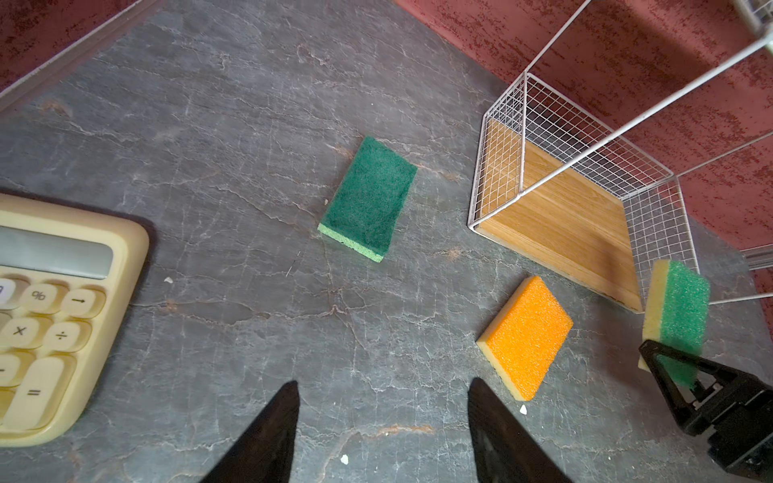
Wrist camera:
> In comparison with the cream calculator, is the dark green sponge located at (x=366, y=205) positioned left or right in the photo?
Right
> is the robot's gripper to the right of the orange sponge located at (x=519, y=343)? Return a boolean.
False
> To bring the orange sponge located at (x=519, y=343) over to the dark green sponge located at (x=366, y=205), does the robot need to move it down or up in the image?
Up
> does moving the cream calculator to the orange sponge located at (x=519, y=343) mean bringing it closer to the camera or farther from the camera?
Farther
